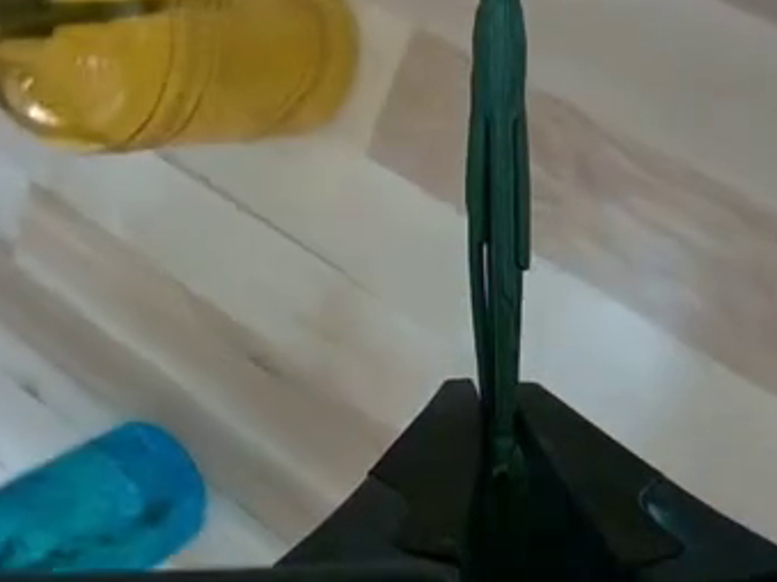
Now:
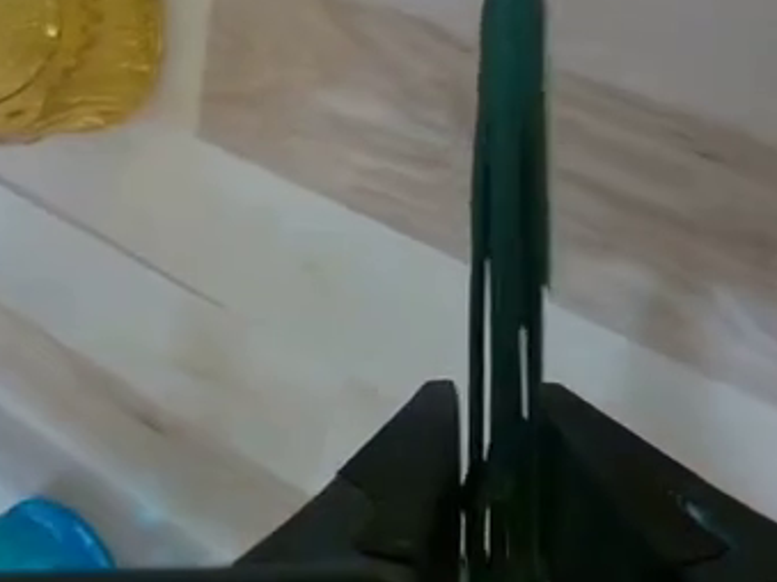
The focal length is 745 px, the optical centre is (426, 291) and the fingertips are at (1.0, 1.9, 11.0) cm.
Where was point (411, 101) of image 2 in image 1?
[545, 157]
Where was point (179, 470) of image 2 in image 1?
[287, 410]
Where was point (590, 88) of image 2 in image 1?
[682, 169]
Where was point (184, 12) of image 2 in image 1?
[374, 65]
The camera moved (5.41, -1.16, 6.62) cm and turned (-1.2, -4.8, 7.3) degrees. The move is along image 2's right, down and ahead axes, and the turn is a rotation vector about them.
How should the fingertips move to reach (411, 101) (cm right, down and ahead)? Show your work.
In image 1: (545, 157)
Lens distortion: small
Without the rotation = (545, 157) rotated by (1.2, 4.8, -7.3) degrees = (591, 120)
Shift in x = 591 - 411 = 180 px
Pixels from centre = 591 - 426 = 165 px
Depth = (focal length × move right - pixels from centre × move ahead) / shift = (745 × 5.41 - 165 × 6.62) / 180 = (4030.45 - 1092.3) / 180 = 2938.15 / 180 = 16.3 cm
Right of the camera = (x - centre x) × depth / focal length = (411 - 426) × 16.3 / 745 = -0.3 cm
Down from the camera = (y - centre y) × depth / focal length = (101 - 291) × 16.3 / 745 = -4.2 cm
Offset = (right, down, depth) - fingertips = (-0.3, -4.2, 16.3) - (1.0, 1.9, 11.0) = (-1.3, -6.1, 5.3) cm
Would closing now pinch that exact spot? no
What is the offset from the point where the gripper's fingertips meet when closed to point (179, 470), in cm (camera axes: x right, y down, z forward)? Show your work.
In image 1: (287, 410)
Lens distortion: small
Without the rotation = (287, 410) rotated by (1.2, 4.8, -7.3) degrees = (366, 405)
Shift in x = 366 - 179 = 187 px
Pixels from centre = 366 - 426 = -60 px
Depth = (focal length × move right - pixels from centre × move ahead) / shift = (745 × 5.41 - (-60) × 6.62) / 187 = (4030.45 - (-397.2)) / 187 = 4427.65 / 187 = 23.7 cm
Right of the camera = (x - centre x) × depth / focal length = (179 - 426) × 23.7 / 745 = -7.9 cm
Down from the camera = (y - centre y) × depth / focal length = (470 - 291) × 23.7 / 745 = 5.7 cm
Offset = (right, down, depth) - fingertips = (-7.9, 5.7, 23.7) - (1.0, 1.9, 11.0) = (-8.9, 3.8, 12.7) cm
Would closing now pinch that exact spot? no
